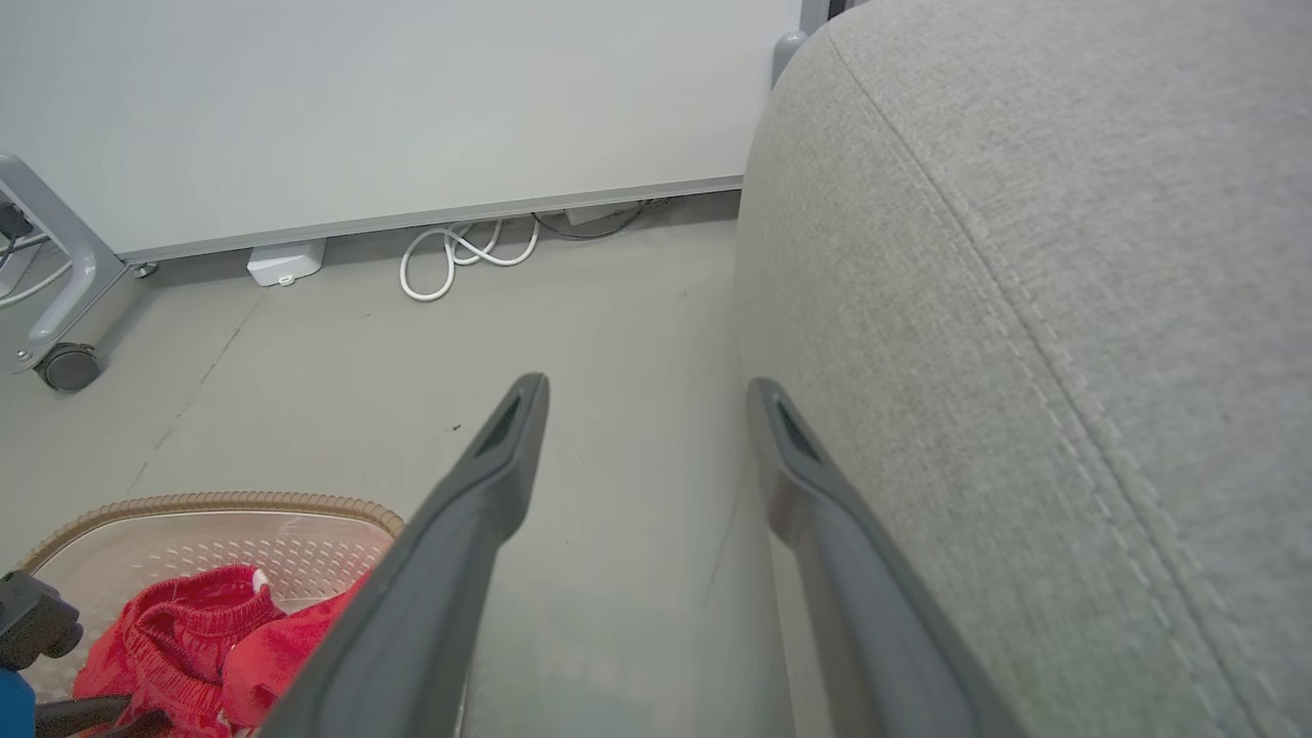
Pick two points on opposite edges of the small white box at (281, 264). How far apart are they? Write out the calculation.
Physical span ≈ 10.1 cm
Opposite edges: (247, 269), (322, 259)
Apparent span = √((322 - 247)² + (269 - 259)²) = 76 px
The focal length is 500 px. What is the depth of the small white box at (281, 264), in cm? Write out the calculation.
Depth = focal length × physical span / apparent span = 500 × 10.1 / 76 = 66.4 cm
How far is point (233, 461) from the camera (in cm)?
51.8
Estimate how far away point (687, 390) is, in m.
0.530
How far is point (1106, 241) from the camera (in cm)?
11.8
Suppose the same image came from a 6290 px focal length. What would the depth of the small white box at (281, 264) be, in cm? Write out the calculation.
Depth = focal length × physical span / apparent span = 6290 × 10.1 / 76 = 835.9 cm
